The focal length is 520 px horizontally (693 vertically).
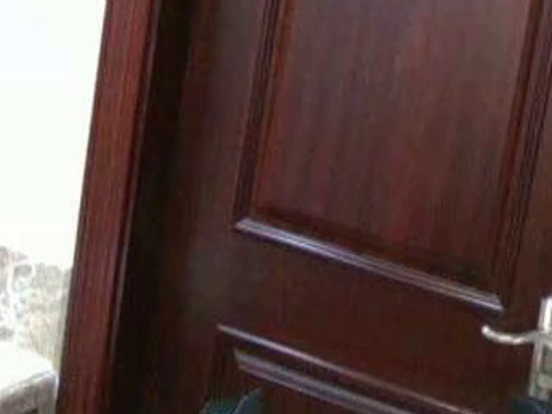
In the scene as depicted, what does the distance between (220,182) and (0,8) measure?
39.0cm

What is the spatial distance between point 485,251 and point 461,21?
0.254 meters

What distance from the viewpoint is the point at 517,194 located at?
718 millimetres

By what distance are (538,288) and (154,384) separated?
62.2 cm

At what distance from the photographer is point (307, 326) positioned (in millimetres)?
825

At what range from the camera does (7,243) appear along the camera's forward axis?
34.86 inches

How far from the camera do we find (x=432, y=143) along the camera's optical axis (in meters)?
0.758

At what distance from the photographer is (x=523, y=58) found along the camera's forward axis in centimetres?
71.2

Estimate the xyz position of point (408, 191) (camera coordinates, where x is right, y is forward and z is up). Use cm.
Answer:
(19.9, 77.2, 1.8)

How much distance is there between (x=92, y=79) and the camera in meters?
0.848

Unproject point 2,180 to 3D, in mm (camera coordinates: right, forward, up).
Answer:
(-419, 898, 30)

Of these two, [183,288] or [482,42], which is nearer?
[482,42]

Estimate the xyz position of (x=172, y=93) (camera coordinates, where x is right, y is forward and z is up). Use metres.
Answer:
(-0.154, 0.848, 0.130)

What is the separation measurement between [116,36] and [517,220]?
0.606 meters

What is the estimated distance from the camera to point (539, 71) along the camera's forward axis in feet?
2.310

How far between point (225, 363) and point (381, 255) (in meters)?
0.287

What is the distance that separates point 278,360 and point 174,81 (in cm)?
36.3

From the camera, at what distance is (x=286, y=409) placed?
83.9cm

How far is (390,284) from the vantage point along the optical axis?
781mm
